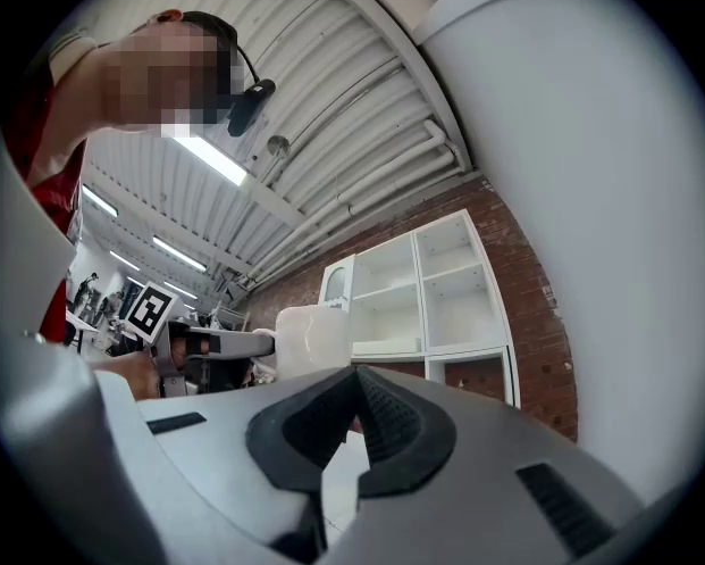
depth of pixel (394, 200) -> 142 cm
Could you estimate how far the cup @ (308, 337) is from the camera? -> 18 cm
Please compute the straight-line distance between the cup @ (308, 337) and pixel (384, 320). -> 94 cm
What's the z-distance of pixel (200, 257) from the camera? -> 294 cm
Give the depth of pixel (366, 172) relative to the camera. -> 150 cm
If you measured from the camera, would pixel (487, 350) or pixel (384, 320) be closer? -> pixel (487, 350)
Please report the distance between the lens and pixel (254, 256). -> 304 cm
